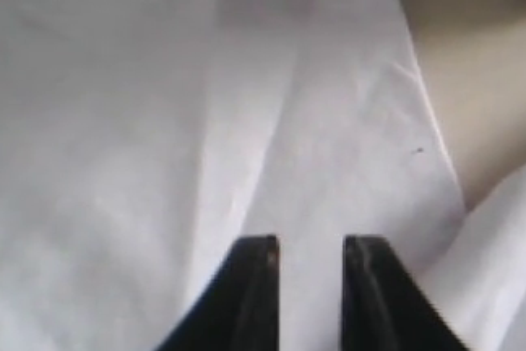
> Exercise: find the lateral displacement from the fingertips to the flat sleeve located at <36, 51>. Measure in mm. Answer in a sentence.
Relative to the jaws, the side-to-side position of the flat sleeve located at <36, 51> is 67 mm left.
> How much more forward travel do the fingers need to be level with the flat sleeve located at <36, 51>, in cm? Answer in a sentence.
Along the gripper's pointing direction, the flat sleeve located at <36, 51> lies ahead of the fingertips by 8.3 cm.
